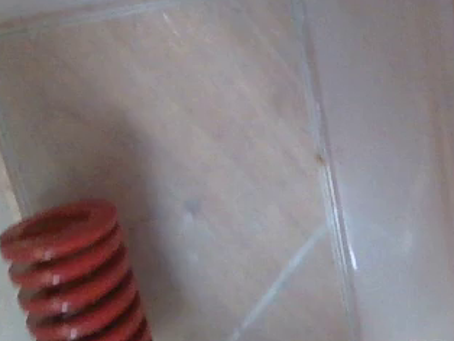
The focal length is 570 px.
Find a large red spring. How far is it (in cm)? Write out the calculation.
Pixel: (67, 252)
Edge pixels: (26, 313), (132, 275)
Span in pixels = sqrt((132 - 26)^2 + (313 - 275)^2) = 113 px
Physical span: about 2.7 cm
Distance = focal length * physical span / span in pixels = 570 * 2.7 / 113 = 13.6 cm
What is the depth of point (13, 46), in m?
0.149
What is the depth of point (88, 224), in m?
0.138
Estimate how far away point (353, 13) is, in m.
0.165
